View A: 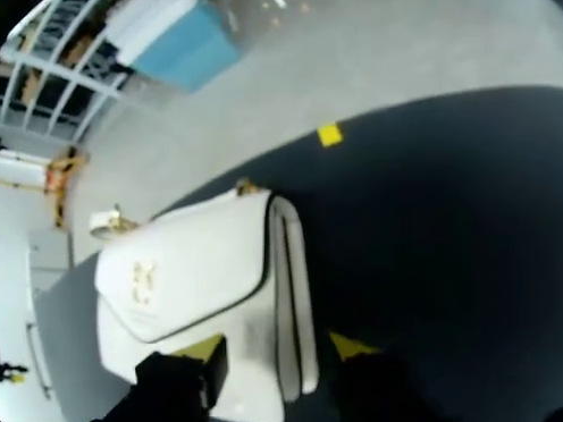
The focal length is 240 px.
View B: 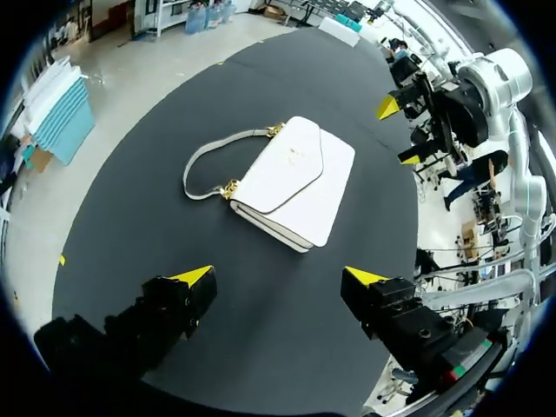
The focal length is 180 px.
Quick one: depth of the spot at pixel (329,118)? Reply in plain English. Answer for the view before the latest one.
In camera coordinates, the spot at pixel (329,118) has a depth of 101.5 cm.
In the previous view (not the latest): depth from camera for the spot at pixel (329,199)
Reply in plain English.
The spot at pixel (329,199) is at a depth of 16.3 cm.
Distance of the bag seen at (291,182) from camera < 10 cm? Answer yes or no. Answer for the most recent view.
no
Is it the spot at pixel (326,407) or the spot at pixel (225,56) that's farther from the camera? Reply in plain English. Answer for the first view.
Of the spot at pixel (326,407) and the spot at pixel (225,56), the one with the larger depth is the spot at pixel (225,56).
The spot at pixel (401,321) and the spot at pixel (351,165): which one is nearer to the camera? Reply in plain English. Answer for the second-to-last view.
Measured from the camera, the closer of the spot at pixel (401,321) and the spot at pixel (351,165) is the spot at pixel (401,321).
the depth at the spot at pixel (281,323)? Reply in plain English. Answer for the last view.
Measured from the camera, the spot at pixel (281,323) is 23.6 cm away.
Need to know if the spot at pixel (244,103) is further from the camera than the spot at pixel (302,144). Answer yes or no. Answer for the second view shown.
yes
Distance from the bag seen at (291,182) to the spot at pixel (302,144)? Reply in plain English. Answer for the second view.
The 3D distance between the spot at pixel (302,144) and the bag seen at (291,182) comes to 7.7 cm.
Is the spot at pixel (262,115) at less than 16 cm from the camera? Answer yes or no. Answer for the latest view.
no
